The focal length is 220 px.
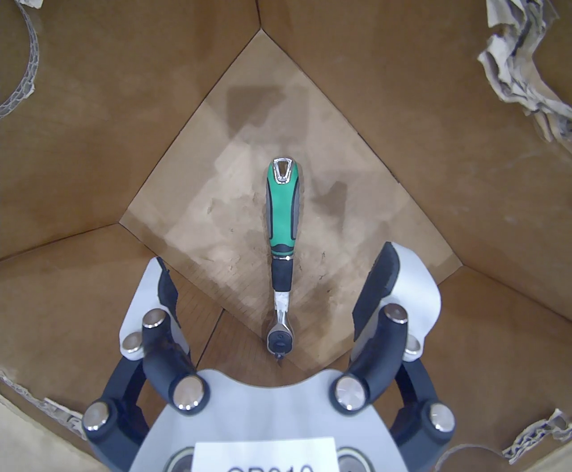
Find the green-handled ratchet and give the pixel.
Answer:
[280, 215]

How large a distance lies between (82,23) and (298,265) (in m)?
0.217

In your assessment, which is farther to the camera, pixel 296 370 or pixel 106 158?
pixel 296 370

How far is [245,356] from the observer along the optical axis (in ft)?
0.700

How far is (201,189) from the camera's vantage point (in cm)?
20.8

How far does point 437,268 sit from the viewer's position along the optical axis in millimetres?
226

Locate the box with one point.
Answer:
(89, 133)

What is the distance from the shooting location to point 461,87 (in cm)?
7.4

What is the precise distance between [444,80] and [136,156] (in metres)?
0.197

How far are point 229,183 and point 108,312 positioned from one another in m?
0.139

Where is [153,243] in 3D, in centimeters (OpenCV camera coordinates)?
(-12.9, 1.2, 22.2)

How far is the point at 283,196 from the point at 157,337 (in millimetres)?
136

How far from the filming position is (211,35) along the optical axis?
13.1cm

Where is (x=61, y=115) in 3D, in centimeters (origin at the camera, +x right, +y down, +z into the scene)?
(-10.1, -5.5, 9.3)

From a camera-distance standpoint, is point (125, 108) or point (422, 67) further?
point (125, 108)

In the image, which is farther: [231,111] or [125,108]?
[231,111]

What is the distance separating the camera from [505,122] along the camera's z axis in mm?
69

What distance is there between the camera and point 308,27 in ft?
0.388

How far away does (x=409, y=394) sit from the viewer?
72 millimetres
